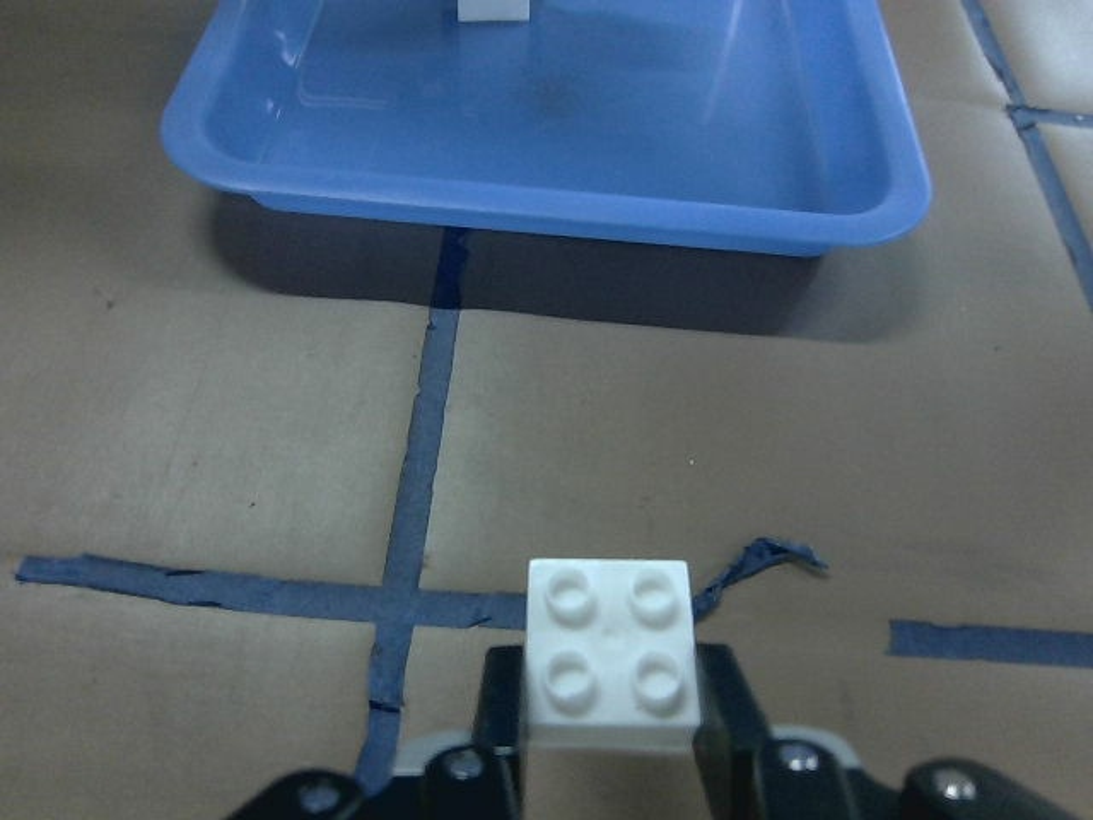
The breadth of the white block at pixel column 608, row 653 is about 32 millimeters.
